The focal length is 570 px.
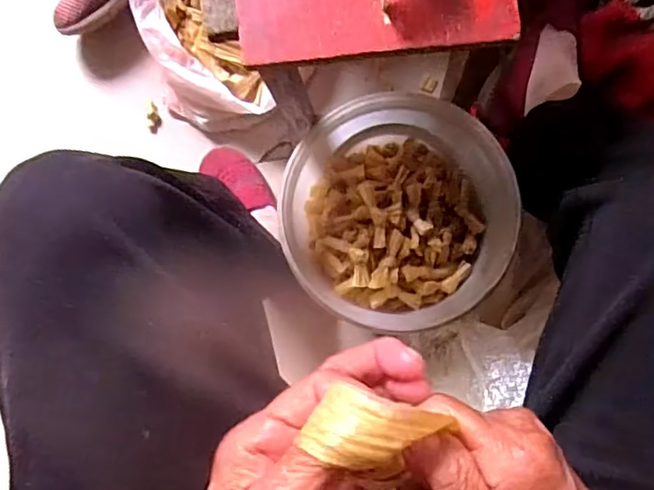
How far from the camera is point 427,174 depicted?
26.95 inches

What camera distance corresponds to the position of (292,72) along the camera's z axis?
59.8cm

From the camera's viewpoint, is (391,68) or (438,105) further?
(391,68)

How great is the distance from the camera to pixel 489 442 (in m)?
0.206

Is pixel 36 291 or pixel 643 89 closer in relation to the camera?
pixel 36 291

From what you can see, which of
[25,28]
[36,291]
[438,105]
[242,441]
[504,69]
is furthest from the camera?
[25,28]

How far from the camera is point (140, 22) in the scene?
762mm

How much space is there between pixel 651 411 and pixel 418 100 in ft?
1.215

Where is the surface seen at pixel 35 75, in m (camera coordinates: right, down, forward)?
(-0.795, -0.466, 1.677)

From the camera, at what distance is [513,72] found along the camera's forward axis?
0.695 metres

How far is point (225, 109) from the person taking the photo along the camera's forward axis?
745 millimetres

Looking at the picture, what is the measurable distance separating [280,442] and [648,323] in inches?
9.08

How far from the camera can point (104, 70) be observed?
2.621 feet

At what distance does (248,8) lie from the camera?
1.157ft

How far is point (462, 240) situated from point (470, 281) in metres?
0.058

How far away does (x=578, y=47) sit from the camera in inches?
26.20

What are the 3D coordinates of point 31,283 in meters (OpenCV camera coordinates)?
(-0.147, 0.020, 0.304)

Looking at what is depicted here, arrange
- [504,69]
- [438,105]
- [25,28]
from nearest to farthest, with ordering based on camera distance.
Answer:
1. [438,105]
2. [504,69]
3. [25,28]

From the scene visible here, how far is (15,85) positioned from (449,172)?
55.97 inches

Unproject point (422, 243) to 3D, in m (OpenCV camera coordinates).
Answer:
(0.112, -0.001, 0.650)

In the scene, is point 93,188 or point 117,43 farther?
point 117,43

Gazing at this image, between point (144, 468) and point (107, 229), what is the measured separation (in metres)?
0.126
